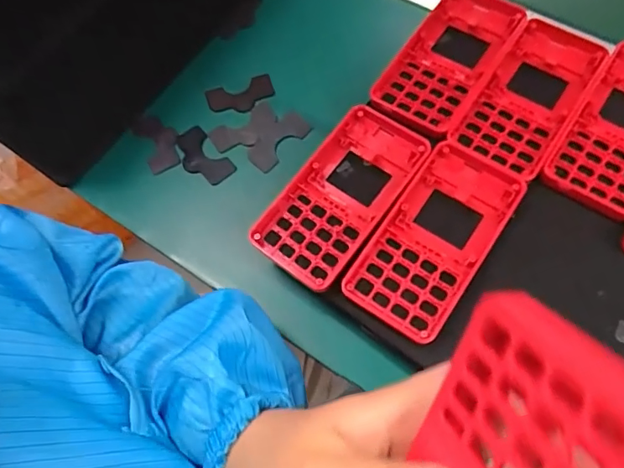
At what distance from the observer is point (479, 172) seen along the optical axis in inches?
13.07

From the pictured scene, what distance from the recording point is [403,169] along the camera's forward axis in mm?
334

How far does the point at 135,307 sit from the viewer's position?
31.3cm

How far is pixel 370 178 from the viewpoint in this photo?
34.4 cm

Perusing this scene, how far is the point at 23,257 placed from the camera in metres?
0.26

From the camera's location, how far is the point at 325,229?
32.6cm

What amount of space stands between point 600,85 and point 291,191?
226 mm

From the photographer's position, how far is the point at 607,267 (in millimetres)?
303

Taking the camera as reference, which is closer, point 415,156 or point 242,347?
point 242,347

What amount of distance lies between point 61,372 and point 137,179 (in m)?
0.20

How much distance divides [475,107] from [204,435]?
0.27m

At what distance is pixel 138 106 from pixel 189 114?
4.5cm

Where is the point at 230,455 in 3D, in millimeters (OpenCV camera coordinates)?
(-36, 98, 223)

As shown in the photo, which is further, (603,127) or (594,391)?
(603,127)

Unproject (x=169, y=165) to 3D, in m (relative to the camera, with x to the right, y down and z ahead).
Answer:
(-0.112, -0.054, 0.395)

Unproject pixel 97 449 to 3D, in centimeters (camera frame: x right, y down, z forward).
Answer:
(-9.0, 9.0, 21.1)

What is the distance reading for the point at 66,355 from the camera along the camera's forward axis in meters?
0.23

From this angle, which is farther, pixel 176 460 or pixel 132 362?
pixel 132 362

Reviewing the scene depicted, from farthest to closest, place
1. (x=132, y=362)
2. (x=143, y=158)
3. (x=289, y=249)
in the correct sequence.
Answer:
1. (x=143, y=158)
2. (x=289, y=249)
3. (x=132, y=362)

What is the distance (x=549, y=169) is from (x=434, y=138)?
7.6 centimetres

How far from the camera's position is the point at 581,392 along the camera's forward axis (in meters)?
0.13

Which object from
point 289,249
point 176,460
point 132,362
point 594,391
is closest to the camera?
point 594,391

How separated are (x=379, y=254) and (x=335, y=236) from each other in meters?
0.03
